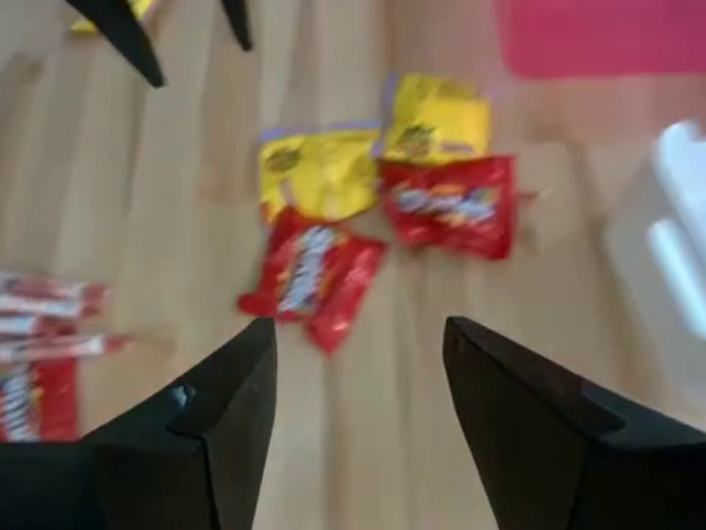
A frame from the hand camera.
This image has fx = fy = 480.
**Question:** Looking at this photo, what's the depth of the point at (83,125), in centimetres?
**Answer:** It's roughly 34.5 centimetres from the lens.

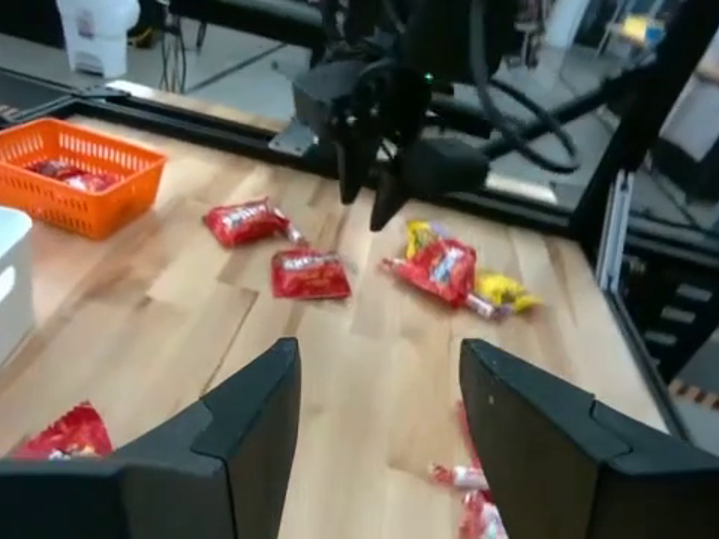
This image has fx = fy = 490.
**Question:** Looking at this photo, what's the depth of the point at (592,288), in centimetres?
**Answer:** It's roughly 57.7 centimetres from the lens.

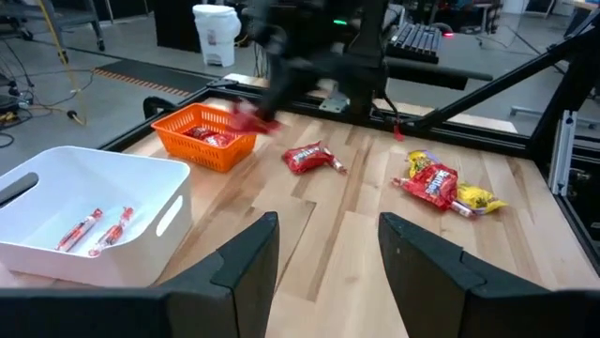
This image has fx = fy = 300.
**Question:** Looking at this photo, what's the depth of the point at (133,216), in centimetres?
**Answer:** It's roughly 39.5 centimetres from the lens.

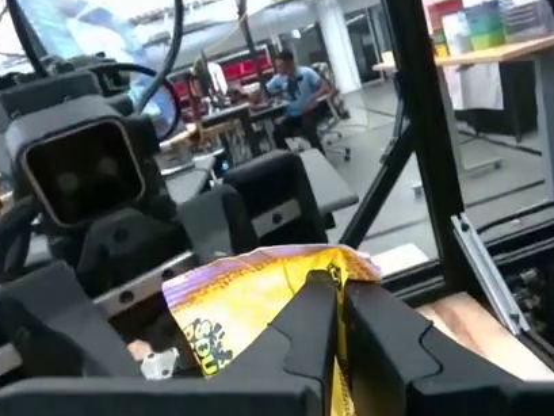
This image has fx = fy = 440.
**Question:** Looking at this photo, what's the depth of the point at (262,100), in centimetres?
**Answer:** It's roughly 443.1 centimetres from the lens.

